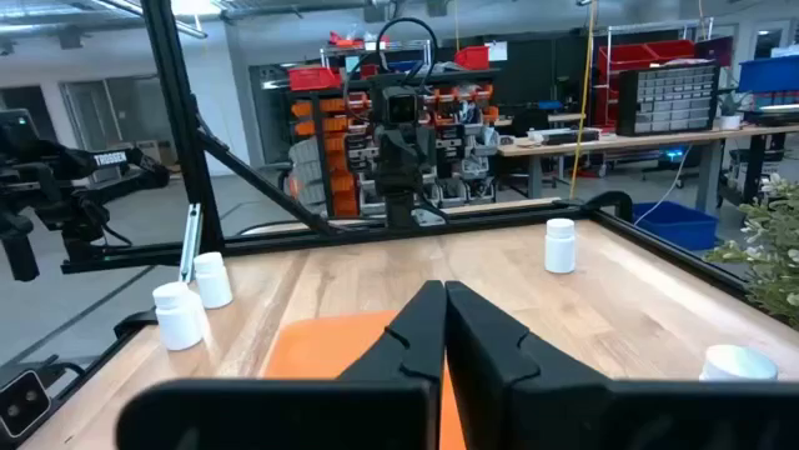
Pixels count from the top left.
As seen in the photo, from the white bottle cap at (737, 363) the gripper is off to the left.
The plant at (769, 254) is out of line with the gripper, and to fix that it must be moved in the image to the left.
The plant is the target; the vertical direction the white bottle cap at (737, 363) needs to travel in the image is up.
